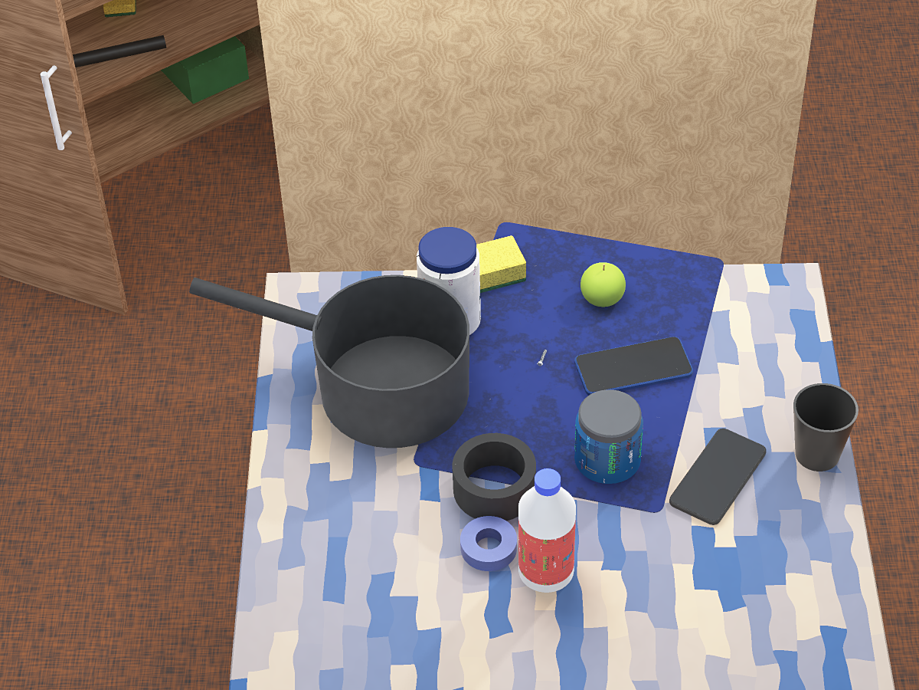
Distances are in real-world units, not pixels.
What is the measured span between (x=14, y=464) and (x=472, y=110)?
1031 mm

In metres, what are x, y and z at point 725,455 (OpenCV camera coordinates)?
(0.336, 0.140, 2.448)

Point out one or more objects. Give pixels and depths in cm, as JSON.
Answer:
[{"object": "cup", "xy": [822, 425], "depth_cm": 245.6}]

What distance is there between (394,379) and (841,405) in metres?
0.578

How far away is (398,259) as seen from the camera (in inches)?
122.35

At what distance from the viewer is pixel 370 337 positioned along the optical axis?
259.6 cm

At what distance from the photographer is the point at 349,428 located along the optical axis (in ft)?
8.121

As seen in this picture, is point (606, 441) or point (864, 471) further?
point (864, 471)

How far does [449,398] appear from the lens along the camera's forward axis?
2.453m

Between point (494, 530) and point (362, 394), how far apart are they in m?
0.235

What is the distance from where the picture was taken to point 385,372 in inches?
100.82

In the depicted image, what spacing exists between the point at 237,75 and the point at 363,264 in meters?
0.927

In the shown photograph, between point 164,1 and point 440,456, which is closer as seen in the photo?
point 440,456

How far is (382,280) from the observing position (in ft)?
8.295

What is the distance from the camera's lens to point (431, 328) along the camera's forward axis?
2.575 meters

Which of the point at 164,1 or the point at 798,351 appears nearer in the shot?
the point at 798,351

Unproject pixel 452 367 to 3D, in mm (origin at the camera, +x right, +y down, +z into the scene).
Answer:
(-9, 28, 2416)

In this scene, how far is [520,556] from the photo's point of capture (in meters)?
2.307
